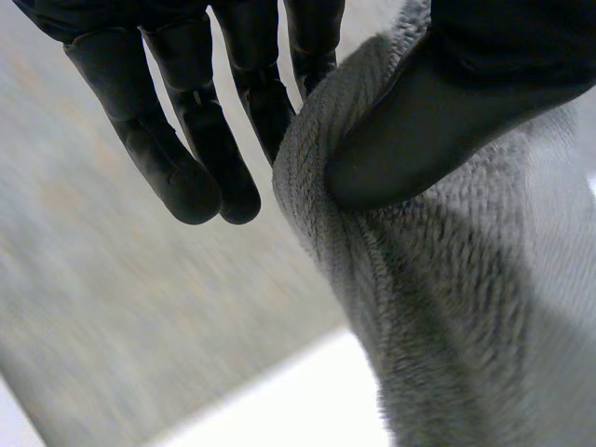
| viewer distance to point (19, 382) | 53.6 cm |
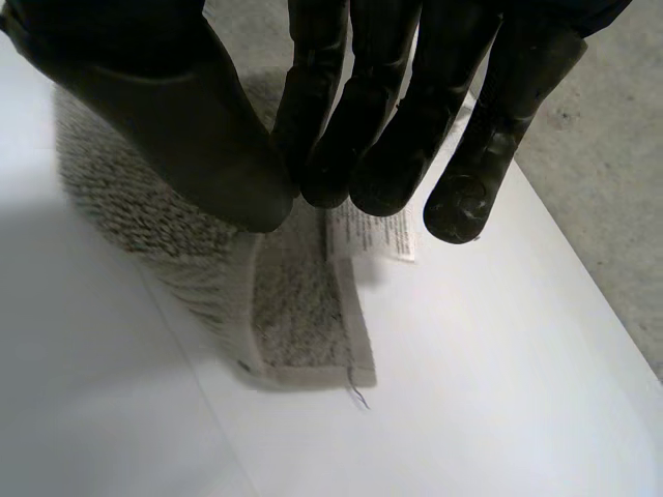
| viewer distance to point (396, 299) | 21.1 cm |
